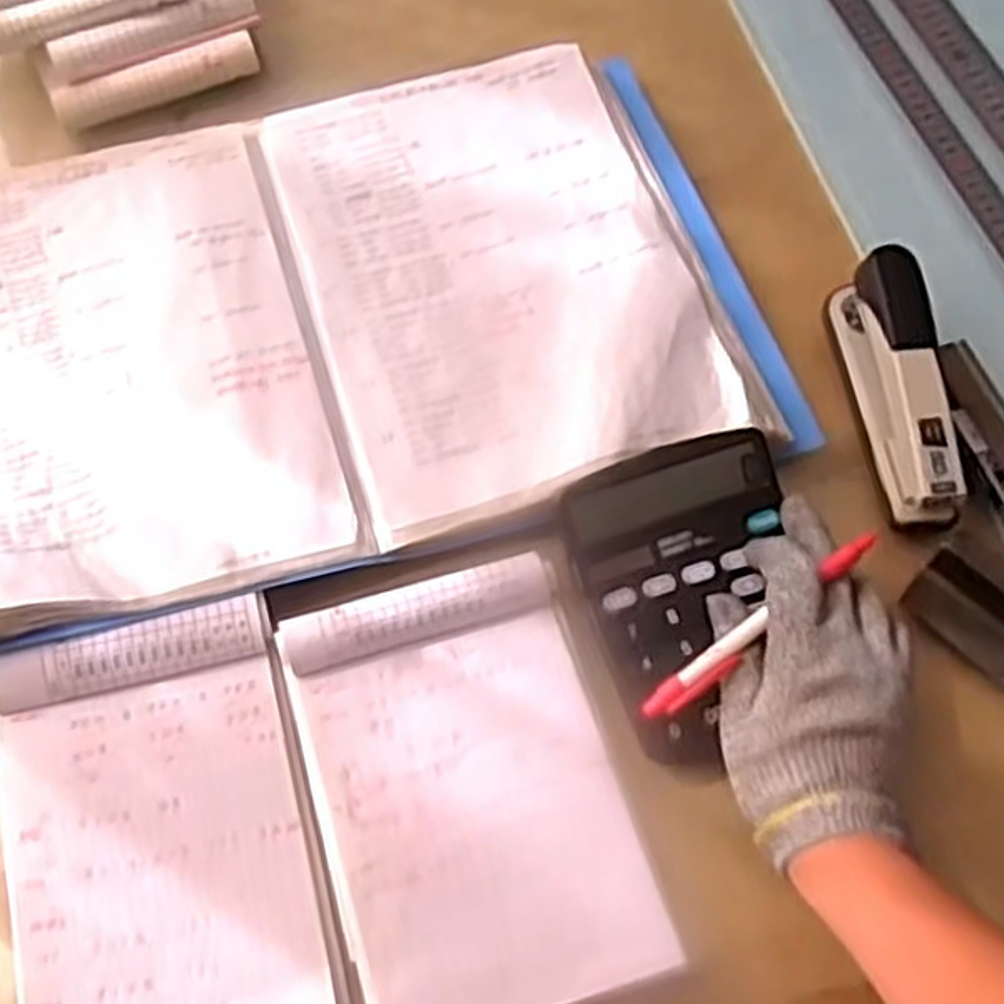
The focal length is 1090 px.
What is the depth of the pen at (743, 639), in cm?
50.2
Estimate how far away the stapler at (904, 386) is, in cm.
58.9
